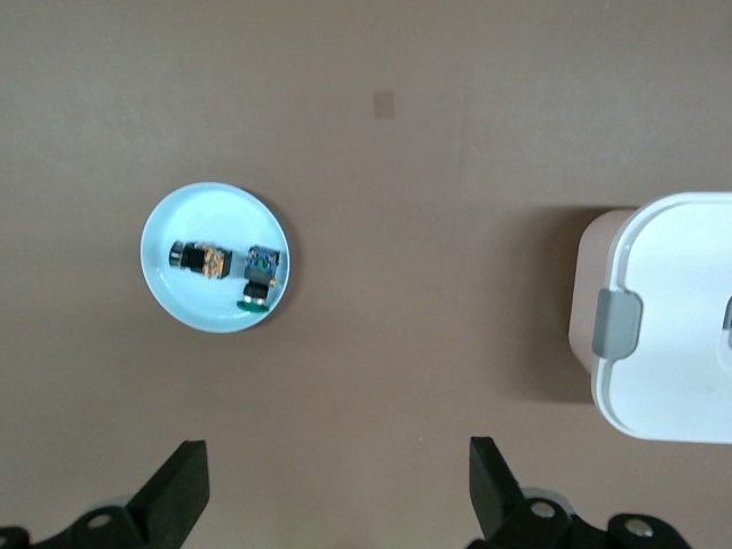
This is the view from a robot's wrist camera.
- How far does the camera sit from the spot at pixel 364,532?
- 63.1 cm.
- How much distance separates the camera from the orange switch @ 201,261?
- 52.8 cm.
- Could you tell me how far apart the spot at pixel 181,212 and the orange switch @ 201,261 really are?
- 7.1 cm.
